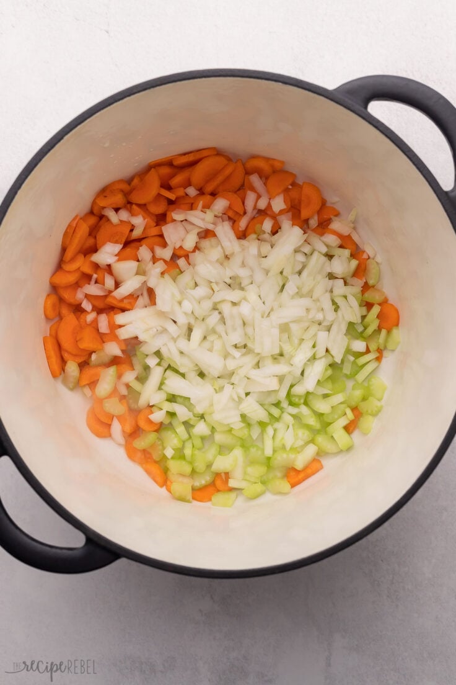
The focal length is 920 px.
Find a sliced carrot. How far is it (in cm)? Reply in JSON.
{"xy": [193, 157], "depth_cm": 51.1}
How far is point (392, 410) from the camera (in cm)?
51.6
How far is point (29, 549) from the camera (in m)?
0.445
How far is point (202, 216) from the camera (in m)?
0.521
